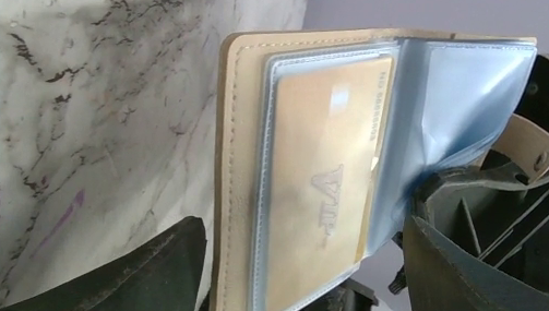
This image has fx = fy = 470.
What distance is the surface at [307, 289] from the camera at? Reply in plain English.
Maybe 18.1 centimeters.
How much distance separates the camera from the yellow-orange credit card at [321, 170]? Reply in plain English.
That's 16.1 centimeters.
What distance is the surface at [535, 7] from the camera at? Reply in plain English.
Around 61.4 centimeters.
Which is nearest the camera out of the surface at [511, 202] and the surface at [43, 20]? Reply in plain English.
The surface at [43, 20], it seems.
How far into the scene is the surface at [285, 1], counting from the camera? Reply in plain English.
Maybe 44.8 centimeters.
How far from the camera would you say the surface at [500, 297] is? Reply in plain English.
Its depth is about 7.8 centimeters.
